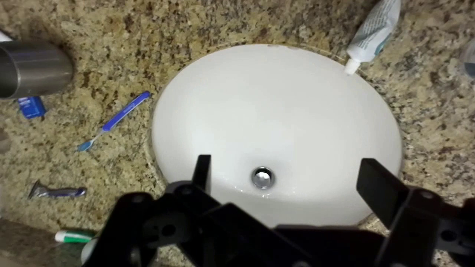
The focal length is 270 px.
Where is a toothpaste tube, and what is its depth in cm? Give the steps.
Location: (374, 33)
Endpoints: (359, 28), (384, 43)
Apparent span = √((384 − 359)² + (43 − 28)²) = 29 px
True span ≈ 3.6 cm
Distance = focal length × true span / apparent span = 270 × 3.6 / 29 = 33.5 cm
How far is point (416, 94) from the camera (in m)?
0.362
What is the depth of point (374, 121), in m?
0.398
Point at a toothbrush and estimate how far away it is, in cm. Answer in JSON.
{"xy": [124, 113], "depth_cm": 46.6}
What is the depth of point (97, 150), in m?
0.515
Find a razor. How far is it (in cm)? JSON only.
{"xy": [57, 192], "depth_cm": 56.3}
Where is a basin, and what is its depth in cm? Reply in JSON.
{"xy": [274, 103], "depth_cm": 44.1}
